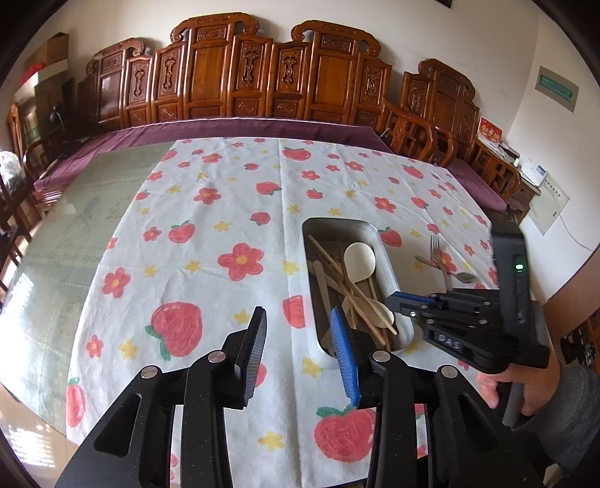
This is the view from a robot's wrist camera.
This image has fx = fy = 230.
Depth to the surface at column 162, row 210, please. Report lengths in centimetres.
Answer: approximately 39 centimeters
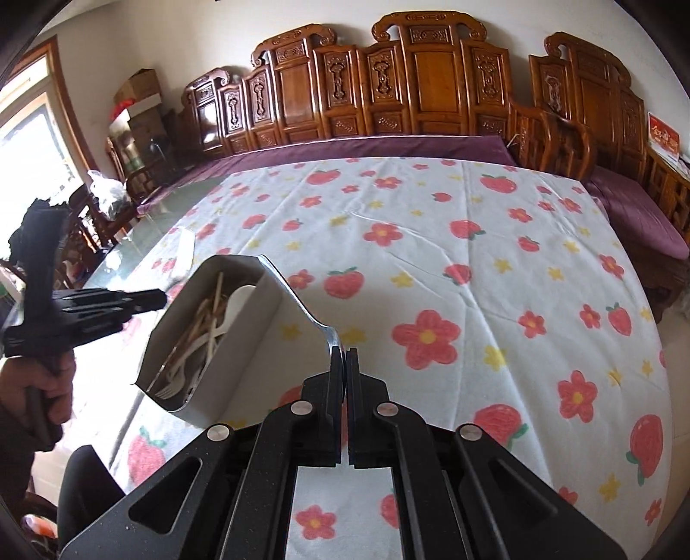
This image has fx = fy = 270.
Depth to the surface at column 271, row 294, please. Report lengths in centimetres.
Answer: approximately 31 centimeters
